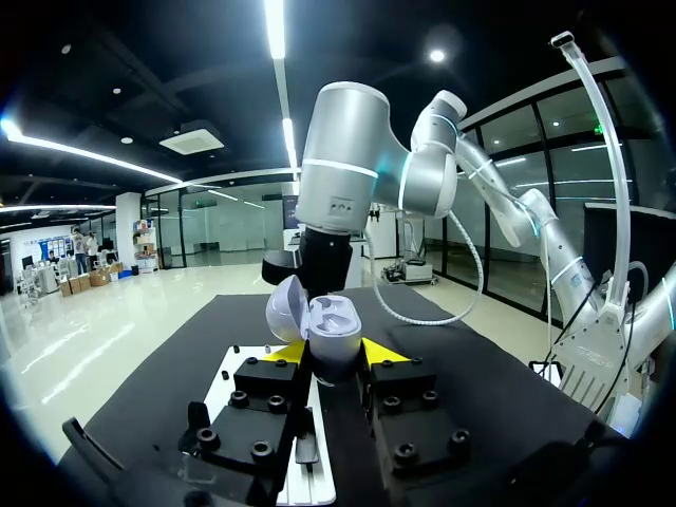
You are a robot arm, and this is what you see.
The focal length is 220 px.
Camera-wise, pixel (464, 128) or pixel (349, 289), which is closer?

The closer one is pixel (349, 289).

Checking: how far is pixel (270, 174) from my camera right now? Answer in m.

It's roughly 4.82 m from the lens.

Estimate the real-world distance between pixel (509, 303) and pixel (270, 174). Answer in m.

I get 5.22 m.

